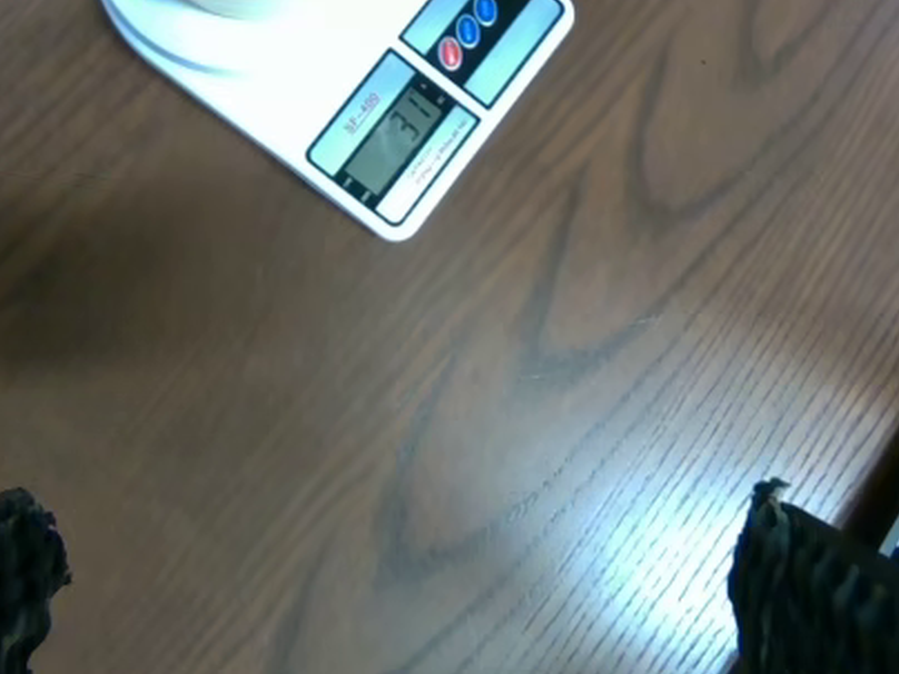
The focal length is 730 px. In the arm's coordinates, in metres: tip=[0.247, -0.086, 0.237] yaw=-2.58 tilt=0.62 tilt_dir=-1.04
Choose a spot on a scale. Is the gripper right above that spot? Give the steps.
Scale: at (368, 83)
Where the gripper would land: (388, 448)
Offset right in the picture ≈ -0.012 m
Offset up in the picture ≈ 0.169 m
Picture right, in the arm's axes = (cos(yaw), sin(yaw)) = (cos(-2.58), sin(-2.58)) = (-0.846, -0.533)
Picture up, in the arm's axes = (-sin(yaw), cos(yaw)) = (0.533, -0.846)
Move = offset right × picture right + offset up × picture up = -0.012 × (-0.846, -0.533) + 0.169 × (0.533, -0.846) = (0.100, -0.137) m
Target = tip + move = (0.247, -0.086) + (0.100, -0.137) = (0.347, -0.223) m
Distance to move = √(0.100² + (-0.137)²) = 0.170 m
Lined up (within 0.02 m)? 0.170 ≥ 0.02, so no
